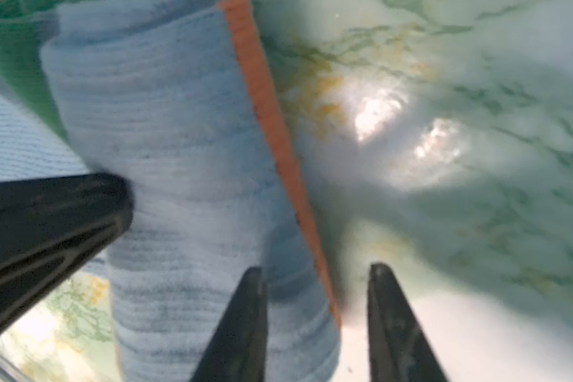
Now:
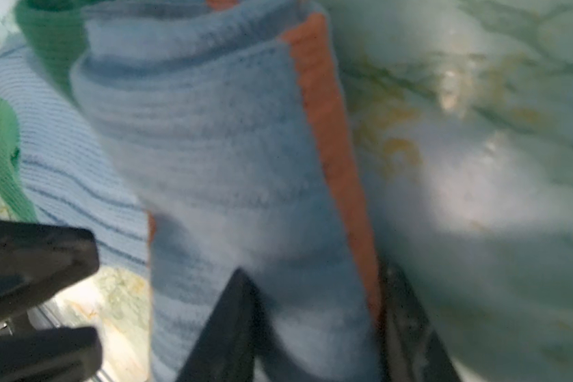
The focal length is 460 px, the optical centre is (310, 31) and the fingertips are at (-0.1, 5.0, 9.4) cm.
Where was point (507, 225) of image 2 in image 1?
[414, 160]
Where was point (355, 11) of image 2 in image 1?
[288, 2]
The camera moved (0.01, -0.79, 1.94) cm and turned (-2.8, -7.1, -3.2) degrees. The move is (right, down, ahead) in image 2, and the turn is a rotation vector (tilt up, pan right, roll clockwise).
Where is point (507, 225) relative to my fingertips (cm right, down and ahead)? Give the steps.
In image 1: (414, 160)
Lens distortion: small
Without the rotation = (414, 160) rotated by (2.8, 7.1, 3.2) degrees = (467, 147)
Parallax in y = 147 - 225 = -78 px
Pixels from centre = 147 - 31 = 116 px
Depth = (focal length * move down - pixels from centre * move ahead) / parallax = (460 * (-0.79) - 116 * 1.94) / (-78) = (-363.4 - 225.04) / (-78) = -588.44 / (-78) = 7.5 cm
Right of the camera ≈ 3.2 cm
Down from the camera ≈ 3.0 cm
From the fingertips = (right, down, depth) - fingertips = (3.2, 3.0, 7.5) - (-0.1, 5.0, 9.4) = (3.3, -2.0, -1.9) cm
Is that point where the fingertips would close? no
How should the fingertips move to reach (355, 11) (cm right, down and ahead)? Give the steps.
In image 1: (288, 2)
Lens distortion: small
Without the rotation = (288, 2) rotated by (2.8, 7.1, 3.2) degrees = (347, -20)
Parallax in y = -20 - 11 = -31 px
Pixels from centre = -20 - 31 = -51 px
Depth = (focal length * move down - pixels from centre * move ahead) / parallax = (460 * (-0.79) - (-51) * 1.94) / (-31) = (-363.4 - (-98.94)) / (-31) = -264.46 / (-31) = 8.5 cm
Right of the camera = (x - centre x) * depth / focal length = (355 - 310) * 8.5 / 460 = 0.8 cm
Down from the camera = (y - centre y) * depth / focal length = (11 - 31) * 8.5 / 460 = -0.4 cm
From the fingertips = (right, down, depth) - fingertips = (0.8, -0.4, 8.5) - (-0.1, 5.0, 9.4) = (0.9, -5.4, -0.9) cm
Is that point where the fingertips would close? no
